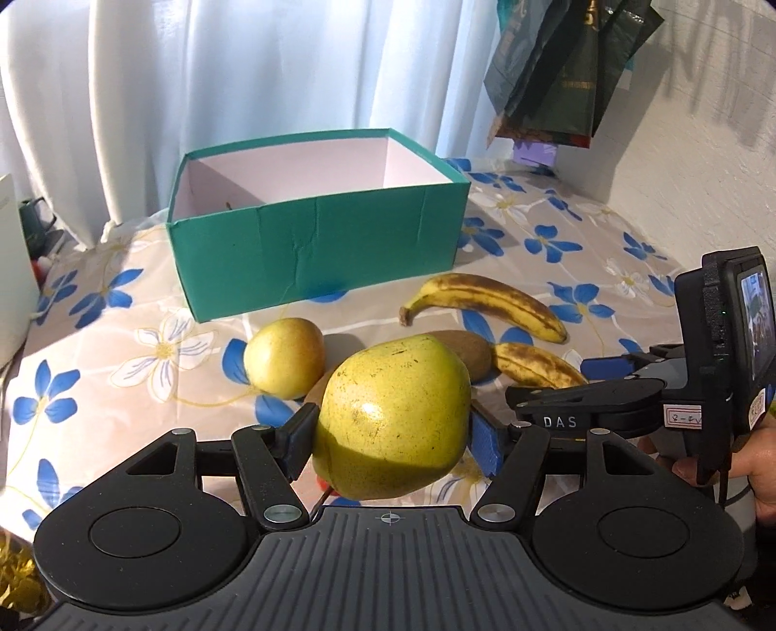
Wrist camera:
Q: How many cm is the green pear from the camera along each axis? The axes are x forward, y left, z up; give signed x, y, z.
A: (11.3, -0.1, -3.1)
